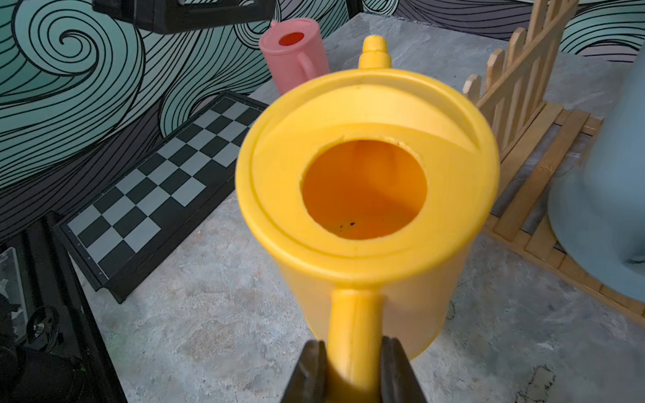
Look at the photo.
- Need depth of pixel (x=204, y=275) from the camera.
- Along the camera's viewing axis, pixel (x=204, y=275) is 15.2in out.
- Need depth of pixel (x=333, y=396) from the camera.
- Along the camera's viewing axis, pixel (x=333, y=396) is 3.3in out.
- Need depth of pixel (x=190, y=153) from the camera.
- Along the camera's viewing axis, pixel (x=190, y=153) is 18.4in out.
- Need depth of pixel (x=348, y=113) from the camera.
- Along the camera's viewing axis, pixel (x=348, y=113) is 4.9in out.
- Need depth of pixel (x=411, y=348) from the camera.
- Along the camera's viewing axis, pixel (x=411, y=348) is 5.5in out.
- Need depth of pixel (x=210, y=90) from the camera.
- Along the camera's viewing axis, pixel (x=210, y=90) is 24.2in out.
